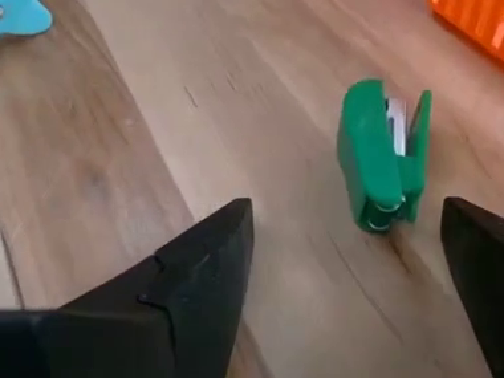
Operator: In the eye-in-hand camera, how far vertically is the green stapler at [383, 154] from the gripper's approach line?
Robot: up: 1.5 centimeters
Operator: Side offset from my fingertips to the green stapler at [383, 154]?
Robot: right: 0.7 centimeters
